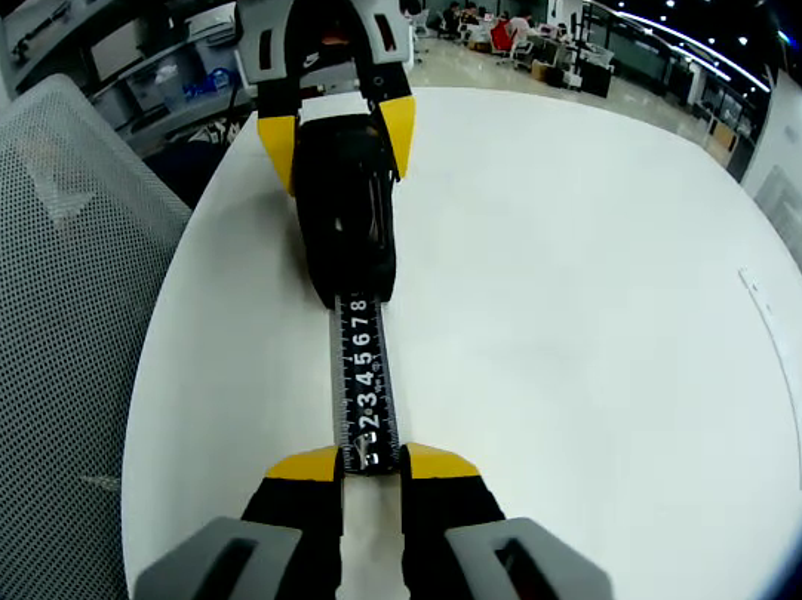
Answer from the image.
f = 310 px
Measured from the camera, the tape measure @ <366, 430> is 123 millimeters away.
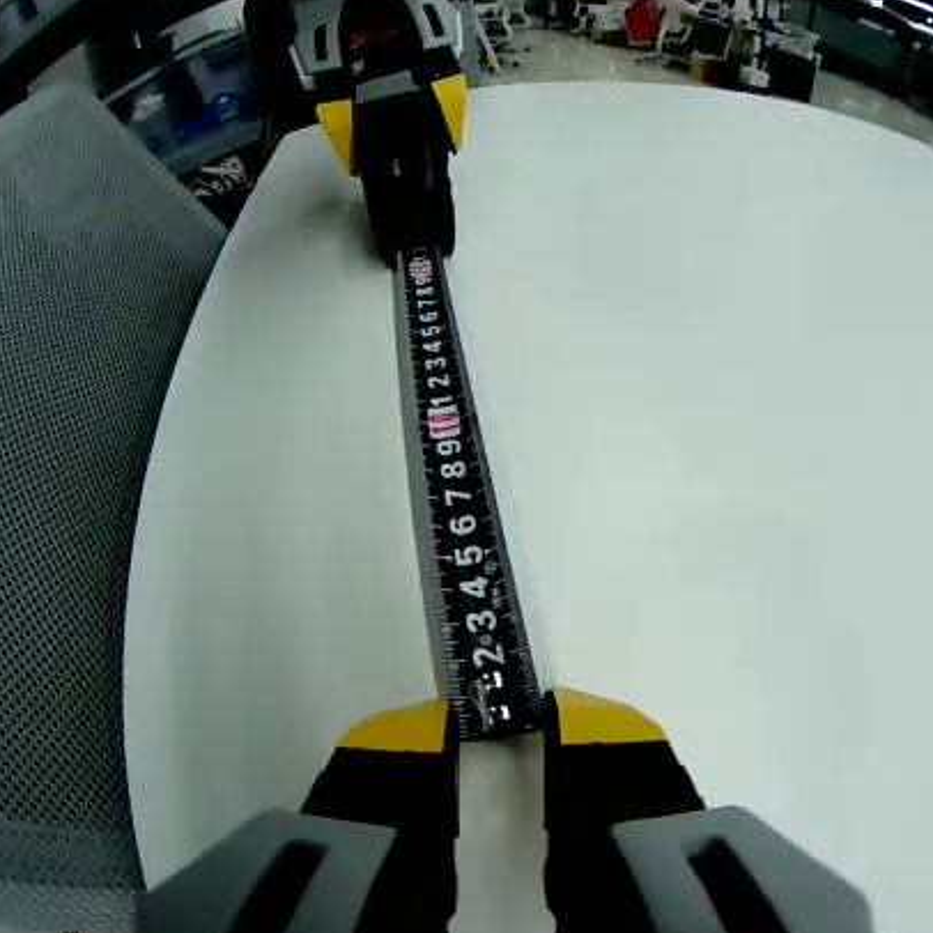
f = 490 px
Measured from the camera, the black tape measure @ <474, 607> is 132 millimeters away.
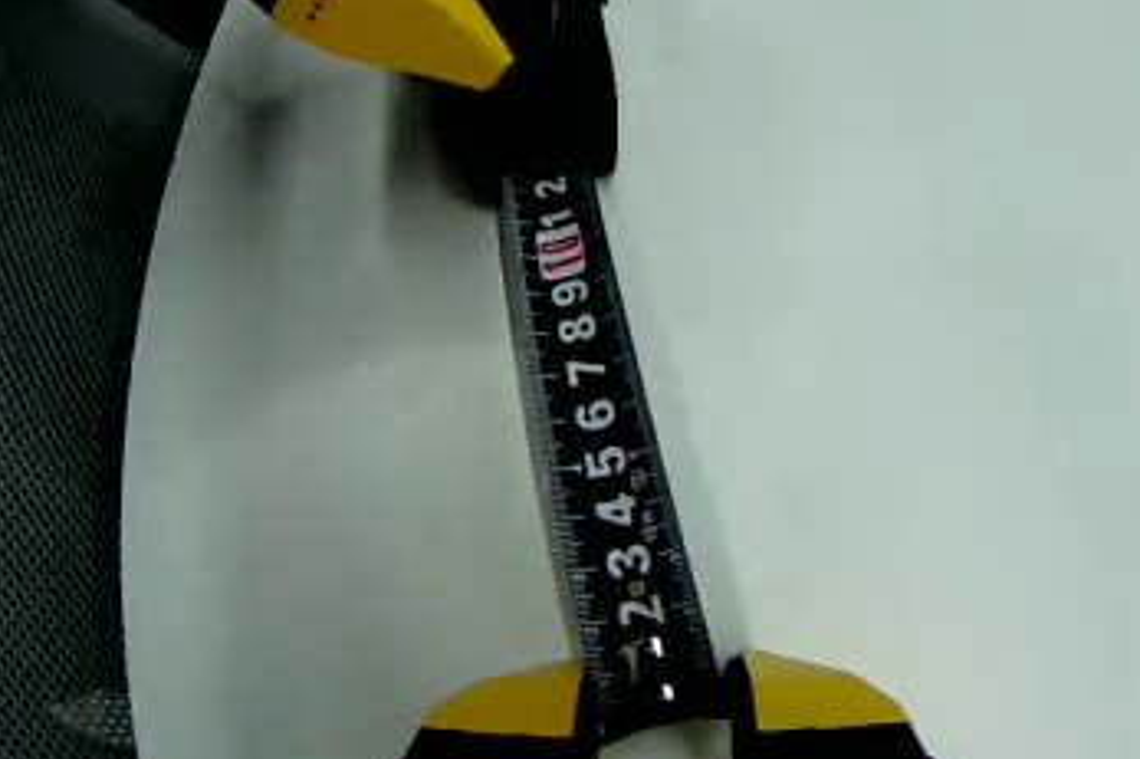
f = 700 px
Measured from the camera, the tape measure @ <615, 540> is 125 millimeters away.
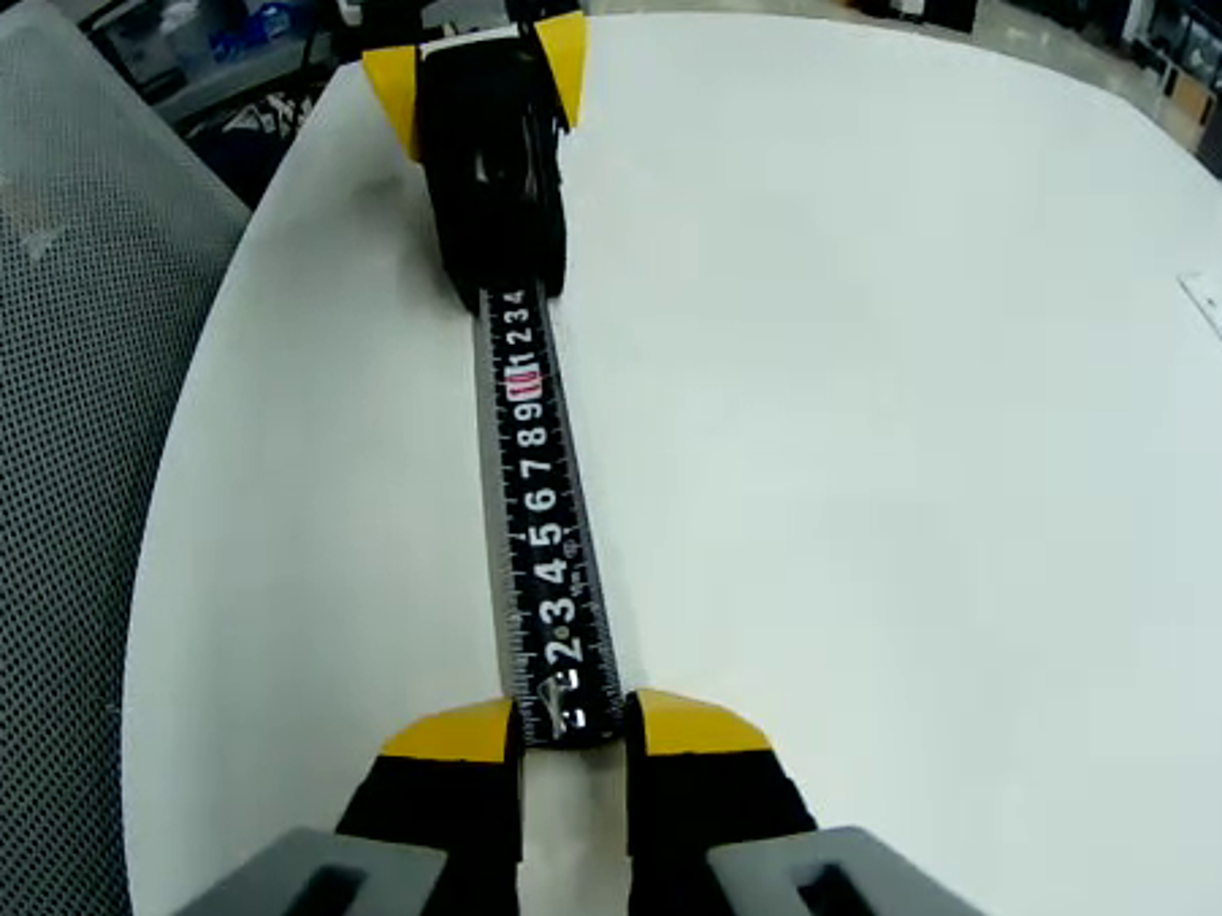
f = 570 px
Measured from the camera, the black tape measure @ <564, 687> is 119 millimeters away.
